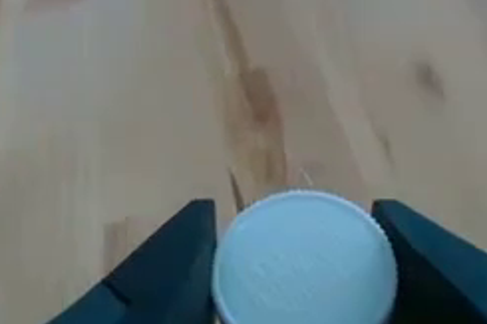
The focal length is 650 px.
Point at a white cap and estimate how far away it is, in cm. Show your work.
Location: (303, 261)
Edge pixels: (213, 283), (396, 283)
Size in the image = 396 − 213 = 183 px
Physical size ≈ 2.4 cm
Depth = focal length × physical size / size in the image = 650 × 2.4 / 183 = 8.5 cm
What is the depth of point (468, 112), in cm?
23.9
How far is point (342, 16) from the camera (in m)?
0.284
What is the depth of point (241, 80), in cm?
25.8
